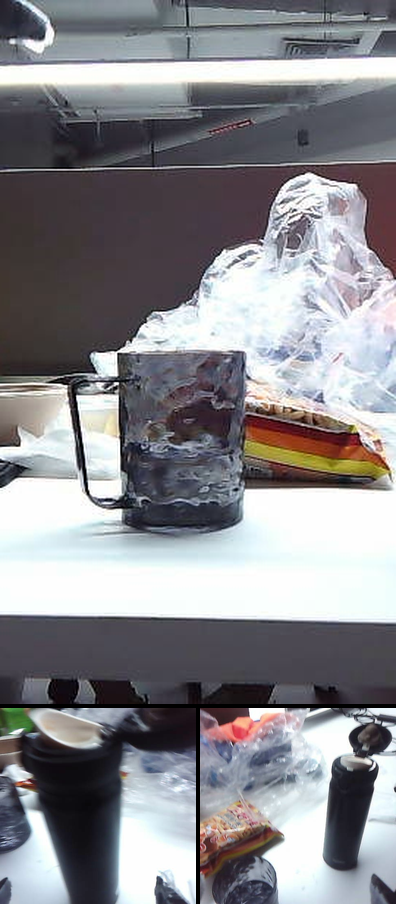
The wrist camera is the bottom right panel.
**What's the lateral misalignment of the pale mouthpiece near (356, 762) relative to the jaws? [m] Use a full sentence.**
Measured left/right from the fingertips, the pale mouthpiece near (356, 762) sits 0.074 m to the right.

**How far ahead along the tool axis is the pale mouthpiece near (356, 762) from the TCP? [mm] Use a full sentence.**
Moving straight along its axis, the tool tip reaches the level of the pale mouthpiece near (356, 762) after 206 mm.

